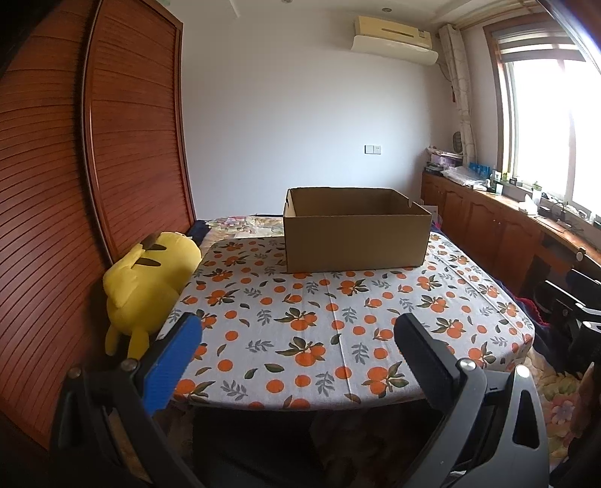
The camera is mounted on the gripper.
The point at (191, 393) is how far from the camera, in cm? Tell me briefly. From the viewpoint of this photo, the point at (191, 393) is 22.3 centimetres away.
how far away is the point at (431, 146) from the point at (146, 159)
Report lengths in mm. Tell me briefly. The straight-line distance between the point at (146, 159) and the point at (431, 146) is 2514 millimetres.
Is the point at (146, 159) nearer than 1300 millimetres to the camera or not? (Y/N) Y
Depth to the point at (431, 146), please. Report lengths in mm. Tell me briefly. The camera sees the point at (431, 146) at a depth of 2003 millimetres.
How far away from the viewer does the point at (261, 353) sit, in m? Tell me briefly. From the viewpoint of this photo, the point at (261, 353) is 0.292 metres away.
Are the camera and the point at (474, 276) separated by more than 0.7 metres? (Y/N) N
